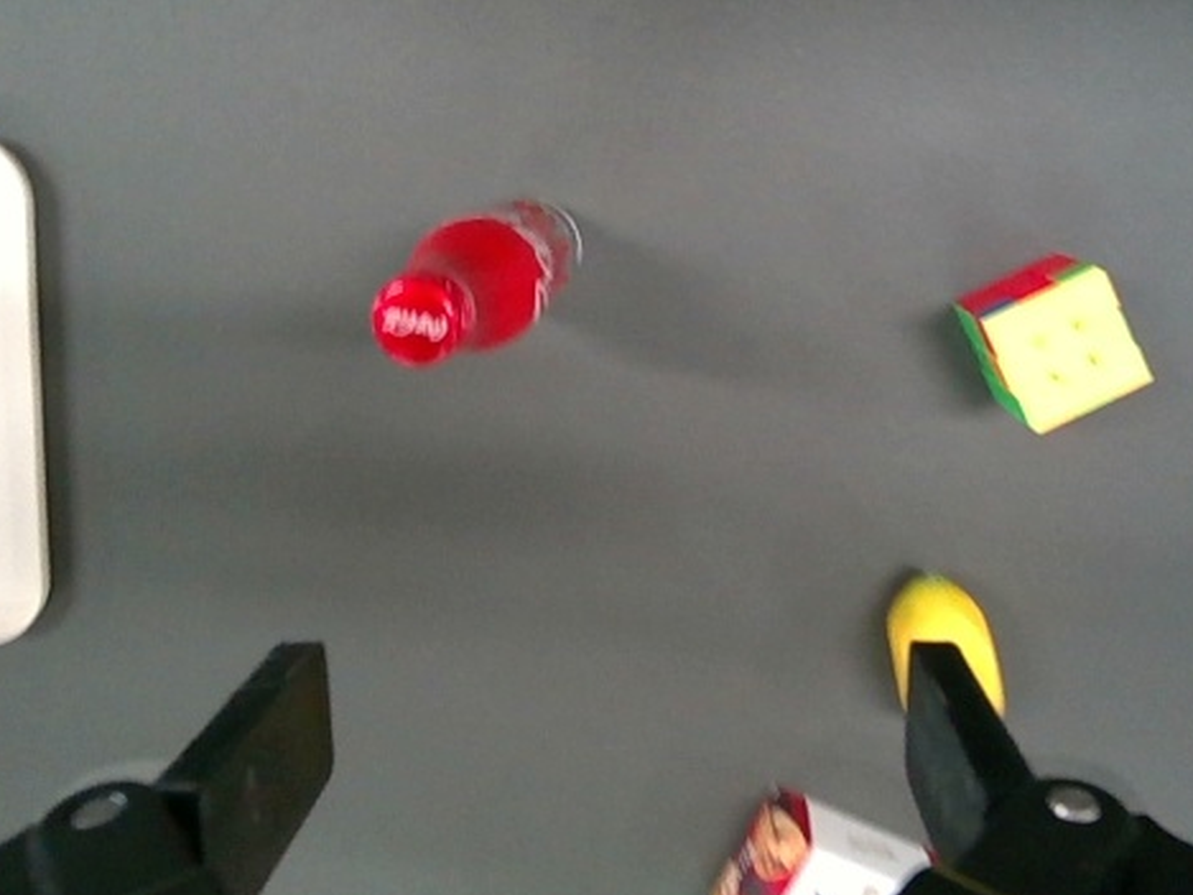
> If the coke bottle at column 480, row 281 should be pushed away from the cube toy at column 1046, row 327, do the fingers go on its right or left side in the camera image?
right
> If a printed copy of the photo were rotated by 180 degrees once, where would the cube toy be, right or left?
left
